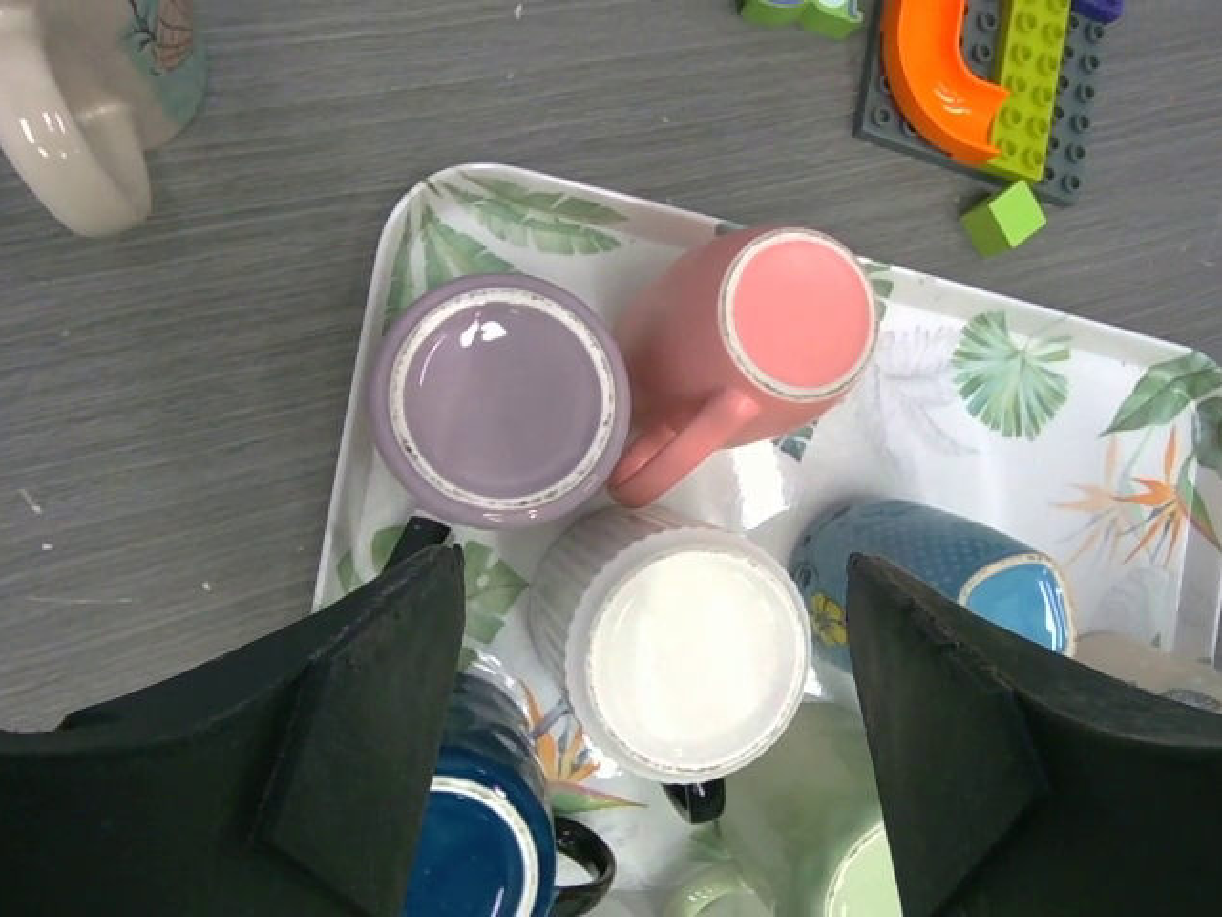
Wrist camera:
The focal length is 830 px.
To reach the leaf-print tray at (1033, 419), which way would the purple mug need to slide across the image, right or left? Return JSON.
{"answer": "right"}

The leaf-print tray at (1033, 419) is where the handle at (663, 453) has to end up. Which way does it move, left or right? Return JSON.
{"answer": "right"}

For the purple mug to reach the leaf-print tray at (1033, 419), which depth direction relative to the camera is needed: farther or closer? Return JSON.
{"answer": "farther"}

Check this for me: is the purple mug narrower than 42 millimeters? Return JSON.
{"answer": false}

